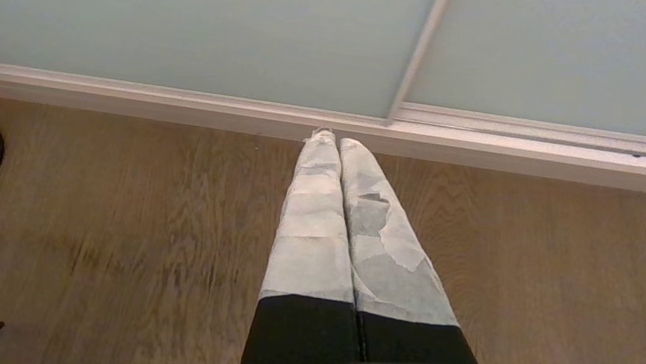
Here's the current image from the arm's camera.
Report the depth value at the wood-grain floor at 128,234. about 0.724 metres
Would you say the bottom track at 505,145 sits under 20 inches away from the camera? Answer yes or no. no
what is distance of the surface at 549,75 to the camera about 0.637 metres
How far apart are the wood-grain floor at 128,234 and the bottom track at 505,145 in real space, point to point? about 0.662 metres
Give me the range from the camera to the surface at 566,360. about 0.725 metres
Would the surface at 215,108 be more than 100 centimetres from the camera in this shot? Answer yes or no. no
